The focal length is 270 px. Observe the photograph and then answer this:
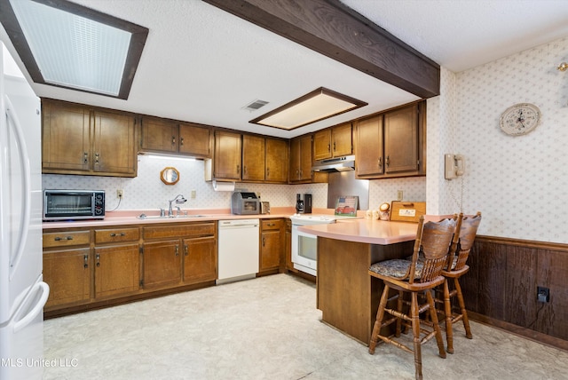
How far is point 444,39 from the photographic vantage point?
2117 millimetres

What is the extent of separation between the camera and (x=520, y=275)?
238 cm

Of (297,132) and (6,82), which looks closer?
(6,82)

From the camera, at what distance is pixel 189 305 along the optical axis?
3.01 m

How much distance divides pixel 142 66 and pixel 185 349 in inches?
89.6

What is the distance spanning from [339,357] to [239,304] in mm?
1346

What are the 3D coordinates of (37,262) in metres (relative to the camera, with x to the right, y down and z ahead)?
(-1.34, 0.39, 1.48)

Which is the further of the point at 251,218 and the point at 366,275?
the point at 251,218

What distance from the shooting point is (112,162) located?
10.7ft

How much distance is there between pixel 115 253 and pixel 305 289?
2.26 m

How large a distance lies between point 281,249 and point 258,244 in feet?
1.37

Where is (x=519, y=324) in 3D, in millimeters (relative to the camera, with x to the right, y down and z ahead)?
(2038, 1163, 2365)

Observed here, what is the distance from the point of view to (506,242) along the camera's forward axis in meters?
2.46

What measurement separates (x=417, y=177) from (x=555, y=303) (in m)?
1.57

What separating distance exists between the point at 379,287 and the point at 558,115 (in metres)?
1.99

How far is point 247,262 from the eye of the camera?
12.8 feet

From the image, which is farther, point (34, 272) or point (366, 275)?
point (366, 275)

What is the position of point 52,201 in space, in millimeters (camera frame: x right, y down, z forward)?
(-2429, 126, 2873)

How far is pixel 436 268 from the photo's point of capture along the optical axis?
1.90 metres

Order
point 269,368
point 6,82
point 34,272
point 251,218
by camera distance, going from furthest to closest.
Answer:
point 251,218, point 269,368, point 34,272, point 6,82

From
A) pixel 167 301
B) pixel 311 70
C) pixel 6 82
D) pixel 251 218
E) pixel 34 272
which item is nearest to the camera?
pixel 6 82

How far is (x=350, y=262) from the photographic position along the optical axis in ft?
7.59

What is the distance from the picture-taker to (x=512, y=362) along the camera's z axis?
196 centimetres
